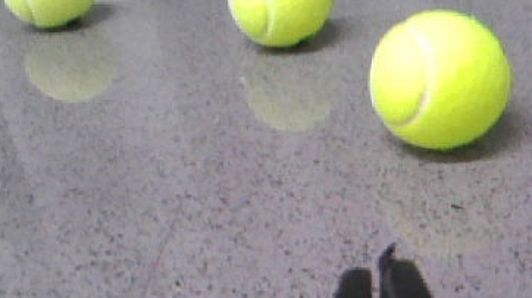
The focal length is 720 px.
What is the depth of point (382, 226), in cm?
29.8
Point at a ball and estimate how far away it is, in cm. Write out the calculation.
Location: (438, 75)
Edges: (369, 80), (510, 80)
Size in the image = 510 − 369 = 141 px
Actual size ≈ 6.6 cm
Distance from the camera = focal length × actual size / size in the image = 720 × 6.6 / 141 = 33.7 cm
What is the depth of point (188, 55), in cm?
49.6
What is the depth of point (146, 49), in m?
0.512
